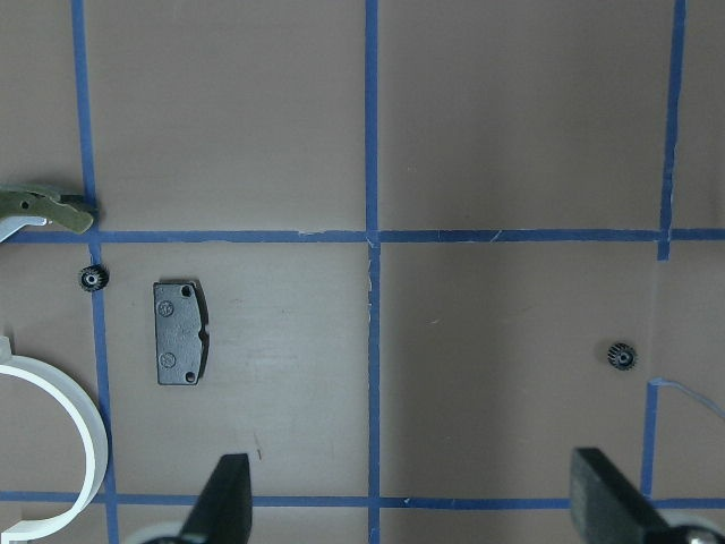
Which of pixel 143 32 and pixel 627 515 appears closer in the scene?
pixel 627 515

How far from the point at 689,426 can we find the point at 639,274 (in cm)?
14.4

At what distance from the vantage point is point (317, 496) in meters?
0.474

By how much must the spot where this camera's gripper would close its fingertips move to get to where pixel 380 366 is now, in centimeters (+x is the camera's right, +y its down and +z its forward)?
(-0.1, 2.5, 29.6)

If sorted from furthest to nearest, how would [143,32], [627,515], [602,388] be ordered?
[602,388]
[143,32]
[627,515]

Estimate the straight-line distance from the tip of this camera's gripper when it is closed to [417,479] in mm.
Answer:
336

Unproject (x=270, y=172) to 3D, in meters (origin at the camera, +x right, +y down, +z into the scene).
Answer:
(-0.081, -0.082, 0.438)

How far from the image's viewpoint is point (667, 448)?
46.0 centimetres

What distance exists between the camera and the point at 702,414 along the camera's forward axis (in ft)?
1.493

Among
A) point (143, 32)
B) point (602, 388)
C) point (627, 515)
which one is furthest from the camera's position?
point (602, 388)

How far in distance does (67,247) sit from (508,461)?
16.84 inches

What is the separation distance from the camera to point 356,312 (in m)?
0.451

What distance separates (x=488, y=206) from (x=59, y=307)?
381 mm

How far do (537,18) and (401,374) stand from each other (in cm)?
31.2

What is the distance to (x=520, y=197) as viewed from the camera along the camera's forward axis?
0.435 metres

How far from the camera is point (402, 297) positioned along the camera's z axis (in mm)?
449

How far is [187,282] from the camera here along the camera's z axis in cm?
45.0

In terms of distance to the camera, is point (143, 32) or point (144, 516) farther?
point (144, 516)

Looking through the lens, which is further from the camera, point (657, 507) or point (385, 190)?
point (657, 507)

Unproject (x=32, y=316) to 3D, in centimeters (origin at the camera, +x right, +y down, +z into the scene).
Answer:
(-29.4, 4.0, 45.9)

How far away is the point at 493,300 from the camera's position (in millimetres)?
447

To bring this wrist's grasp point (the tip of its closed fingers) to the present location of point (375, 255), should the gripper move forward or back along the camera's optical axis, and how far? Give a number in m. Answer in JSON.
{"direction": "forward", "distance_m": 0.284}

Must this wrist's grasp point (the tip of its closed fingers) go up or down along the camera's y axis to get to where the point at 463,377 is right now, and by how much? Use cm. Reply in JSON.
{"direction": "down", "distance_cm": 3.5}

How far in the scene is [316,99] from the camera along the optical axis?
1.408 feet

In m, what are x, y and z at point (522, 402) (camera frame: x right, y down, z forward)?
(0.136, 0.115, 0.458)

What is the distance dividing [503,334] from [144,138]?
345mm

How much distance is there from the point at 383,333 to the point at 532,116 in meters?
0.219
